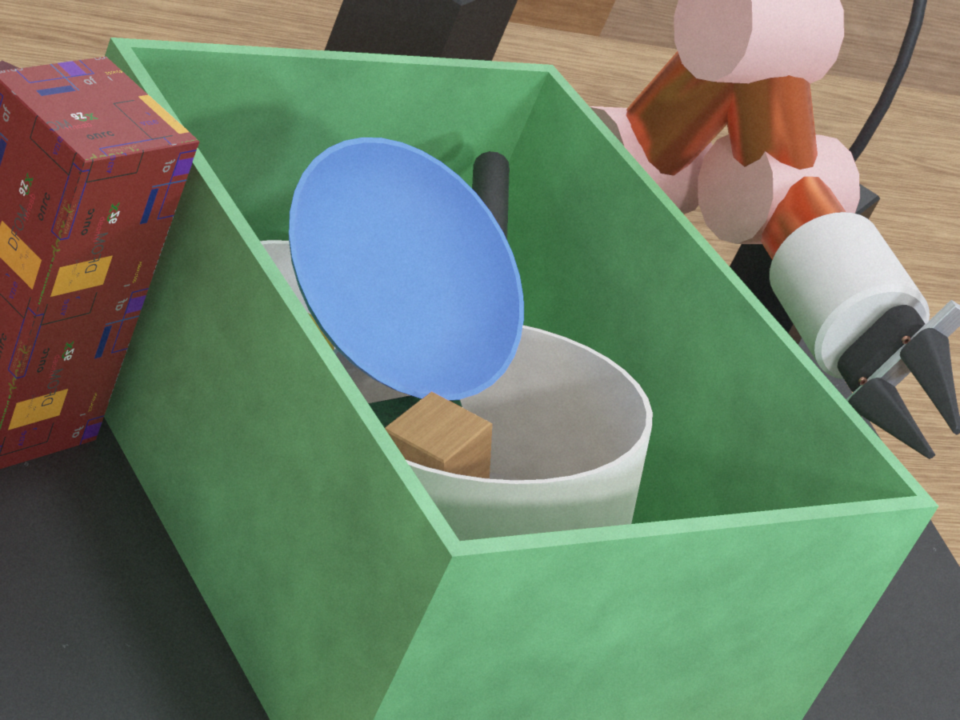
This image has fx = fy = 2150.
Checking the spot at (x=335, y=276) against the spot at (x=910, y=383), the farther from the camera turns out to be the spot at (x=910, y=383).
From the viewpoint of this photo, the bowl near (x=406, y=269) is 1147 mm away.
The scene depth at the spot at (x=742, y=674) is 1103 mm.
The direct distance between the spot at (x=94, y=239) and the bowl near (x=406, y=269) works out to 182 mm.
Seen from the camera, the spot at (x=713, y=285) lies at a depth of 1204 mm.
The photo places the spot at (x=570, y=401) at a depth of 1160 mm.
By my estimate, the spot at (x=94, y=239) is 1041 mm from the camera.
